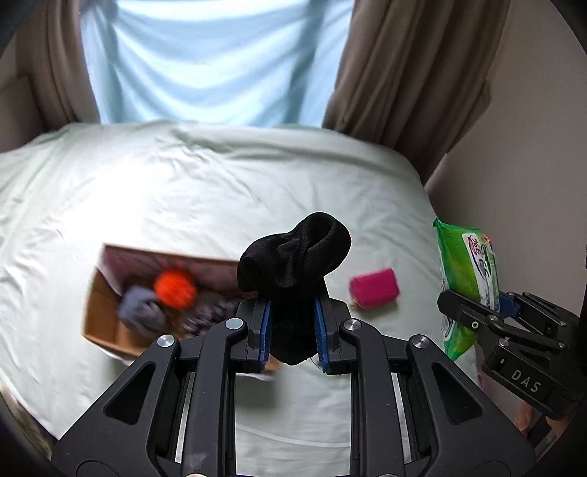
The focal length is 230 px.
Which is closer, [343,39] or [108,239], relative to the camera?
[108,239]

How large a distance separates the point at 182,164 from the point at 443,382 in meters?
0.67

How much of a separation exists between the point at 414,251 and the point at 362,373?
1.837 feet

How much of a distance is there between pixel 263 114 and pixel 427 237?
817mm

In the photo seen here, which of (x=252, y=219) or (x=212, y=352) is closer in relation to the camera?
(x=212, y=352)

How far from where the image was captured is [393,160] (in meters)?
0.71

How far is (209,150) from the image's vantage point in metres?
0.61

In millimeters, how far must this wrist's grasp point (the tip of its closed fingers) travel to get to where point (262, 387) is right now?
294

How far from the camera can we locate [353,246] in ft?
1.67

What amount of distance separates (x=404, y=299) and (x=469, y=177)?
565mm

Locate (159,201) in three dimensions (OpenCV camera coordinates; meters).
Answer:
(-0.328, -0.061, 0.483)

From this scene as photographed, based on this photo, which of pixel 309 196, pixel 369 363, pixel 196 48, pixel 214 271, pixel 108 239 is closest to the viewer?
pixel 369 363

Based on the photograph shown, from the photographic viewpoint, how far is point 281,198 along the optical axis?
557 millimetres

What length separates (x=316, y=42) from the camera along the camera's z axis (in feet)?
2.15

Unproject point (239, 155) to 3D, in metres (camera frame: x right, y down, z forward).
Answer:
(-0.155, -0.207, 0.619)

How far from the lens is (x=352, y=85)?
60.9 centimetres

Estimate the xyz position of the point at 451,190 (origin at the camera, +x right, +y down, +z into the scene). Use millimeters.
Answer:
(629, -143, 732)

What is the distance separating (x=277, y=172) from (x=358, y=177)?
0.25 meters

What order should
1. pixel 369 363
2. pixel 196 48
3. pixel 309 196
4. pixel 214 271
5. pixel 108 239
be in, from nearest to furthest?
1. pixel 369 363
2. pixel 214 271
3. pixel 108 239
4. pixel 309 196
5. pixel 196 48

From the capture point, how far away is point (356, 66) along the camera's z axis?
21.85 inches

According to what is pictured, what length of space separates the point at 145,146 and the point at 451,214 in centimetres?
113.1

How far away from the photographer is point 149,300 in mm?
298

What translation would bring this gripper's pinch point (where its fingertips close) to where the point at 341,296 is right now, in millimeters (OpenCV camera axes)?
(96, 105, 303)

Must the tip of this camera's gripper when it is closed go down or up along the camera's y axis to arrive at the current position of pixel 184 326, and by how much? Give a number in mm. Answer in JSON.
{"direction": "down", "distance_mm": 123}

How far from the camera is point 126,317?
0.869 feet

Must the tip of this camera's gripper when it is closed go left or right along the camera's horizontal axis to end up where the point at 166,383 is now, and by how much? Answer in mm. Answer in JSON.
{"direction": "left", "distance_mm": 38}

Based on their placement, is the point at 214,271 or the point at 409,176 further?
the point at 409,176
